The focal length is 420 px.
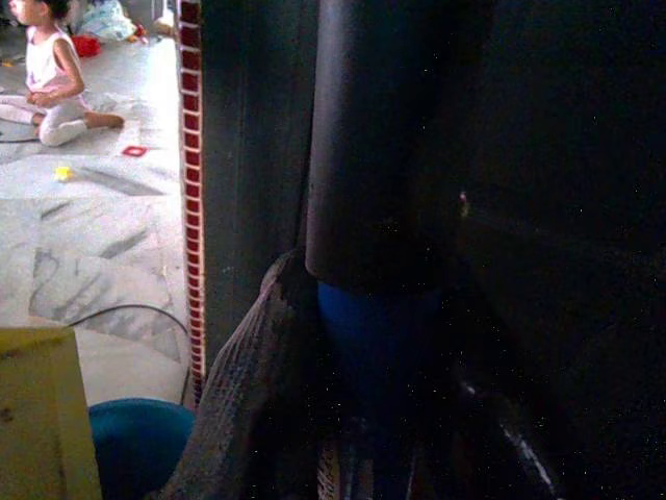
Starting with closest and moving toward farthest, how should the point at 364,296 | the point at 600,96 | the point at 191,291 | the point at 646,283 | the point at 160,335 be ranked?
the point at 364,296 → the point at 600,96 → the point at 646,283 → the point at 191,291 → the point at 160,335

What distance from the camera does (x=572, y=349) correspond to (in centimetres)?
47.8

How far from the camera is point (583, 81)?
32.3cm

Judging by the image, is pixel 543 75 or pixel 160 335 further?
pixel 160 335

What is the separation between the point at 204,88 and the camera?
1.235 feet

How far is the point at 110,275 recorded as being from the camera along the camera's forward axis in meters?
1.063

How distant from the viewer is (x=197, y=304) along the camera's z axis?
0.555 metres

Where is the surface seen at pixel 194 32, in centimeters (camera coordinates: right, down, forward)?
(-11.2, -17.3, 34.2)

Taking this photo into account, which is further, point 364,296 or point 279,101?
point 279,101

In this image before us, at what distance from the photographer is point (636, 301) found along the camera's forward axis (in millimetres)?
422

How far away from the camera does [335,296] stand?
6.3 cm

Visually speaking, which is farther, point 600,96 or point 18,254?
point 18,254

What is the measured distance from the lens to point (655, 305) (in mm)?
419

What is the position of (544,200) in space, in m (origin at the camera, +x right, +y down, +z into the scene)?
(0.196, -0.041, 0.387)

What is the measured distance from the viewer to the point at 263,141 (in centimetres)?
41.4

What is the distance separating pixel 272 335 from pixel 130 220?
4.363 ft

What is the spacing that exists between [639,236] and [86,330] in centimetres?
100.1

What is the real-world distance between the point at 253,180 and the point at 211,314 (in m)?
0.217

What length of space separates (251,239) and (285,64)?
202mm

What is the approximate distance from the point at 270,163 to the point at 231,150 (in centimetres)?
4.0

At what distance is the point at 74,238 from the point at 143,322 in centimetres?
38.3

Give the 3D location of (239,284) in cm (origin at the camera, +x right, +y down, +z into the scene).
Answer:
(-11.8, 5.0, 53.7)

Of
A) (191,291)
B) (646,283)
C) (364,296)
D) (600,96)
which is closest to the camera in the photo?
(364,296)
